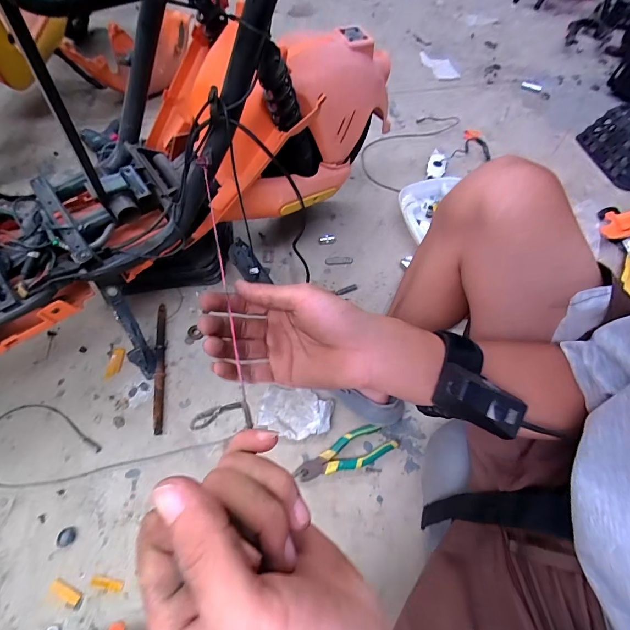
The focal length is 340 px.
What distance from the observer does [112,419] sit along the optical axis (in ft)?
2.051

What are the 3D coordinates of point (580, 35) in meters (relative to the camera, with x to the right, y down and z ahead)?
(1.337, -1.407, 1.694)

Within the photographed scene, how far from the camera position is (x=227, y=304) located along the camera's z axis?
275 mm

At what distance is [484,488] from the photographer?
39.9 centimetres

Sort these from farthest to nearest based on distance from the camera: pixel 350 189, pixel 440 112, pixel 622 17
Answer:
pixel 622 17, pixel 440 112, pixel 350 189

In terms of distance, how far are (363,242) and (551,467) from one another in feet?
2.178

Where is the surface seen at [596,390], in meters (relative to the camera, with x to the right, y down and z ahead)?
(0.231, 0.062, 0.277)

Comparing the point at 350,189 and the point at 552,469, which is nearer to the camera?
the point at 552,469

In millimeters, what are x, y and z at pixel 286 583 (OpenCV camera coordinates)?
(-10, 97, 121)

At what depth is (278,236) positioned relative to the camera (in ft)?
2.975

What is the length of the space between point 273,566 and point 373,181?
1064mm

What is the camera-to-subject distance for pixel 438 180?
3.242 feet

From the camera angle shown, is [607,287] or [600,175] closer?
[607,287]

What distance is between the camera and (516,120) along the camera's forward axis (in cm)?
131.5

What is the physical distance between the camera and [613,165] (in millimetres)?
1069

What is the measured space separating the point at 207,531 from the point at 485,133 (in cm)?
151.6

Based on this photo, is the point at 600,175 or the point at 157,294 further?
the point at 600,175

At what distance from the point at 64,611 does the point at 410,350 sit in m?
0.620

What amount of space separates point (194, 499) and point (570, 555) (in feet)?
1.073

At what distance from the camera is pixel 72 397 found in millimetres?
648

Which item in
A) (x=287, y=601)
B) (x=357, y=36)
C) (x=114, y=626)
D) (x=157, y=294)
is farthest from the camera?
(x=157, y=294)

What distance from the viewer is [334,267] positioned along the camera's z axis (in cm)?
84.6

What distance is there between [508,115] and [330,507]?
1.528 metres
